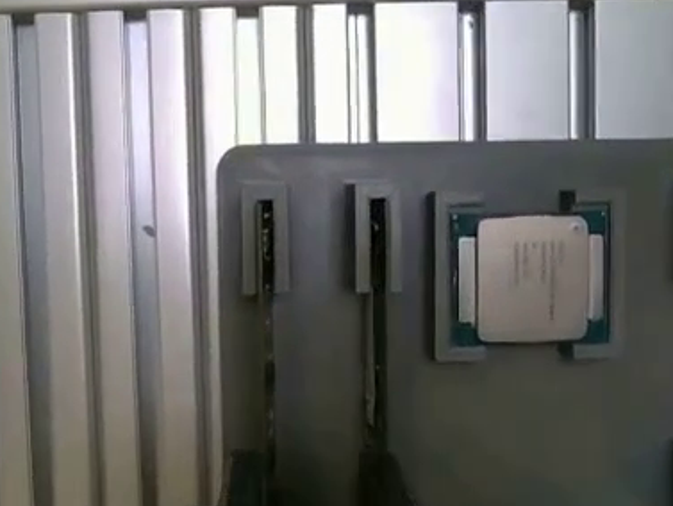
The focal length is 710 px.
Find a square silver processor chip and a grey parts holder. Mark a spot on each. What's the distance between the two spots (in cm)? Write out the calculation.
Square silver processor chip: at (531, 256), depth ≈ 23.3 cm
Grey parts holder: at (527, 437), depth ≈ 25.0 cm
Gap in the image plane ≈ 6.5 cm
Depth gap = 25.0 − 23.3 = 1.7 cm
Distance = √(gap in the image plane² + depth gap²) = √(6.5² + 1.7²) = 6.7 cm
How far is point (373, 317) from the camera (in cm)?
22.9
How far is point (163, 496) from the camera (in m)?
0.263
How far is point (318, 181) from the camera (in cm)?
24.7
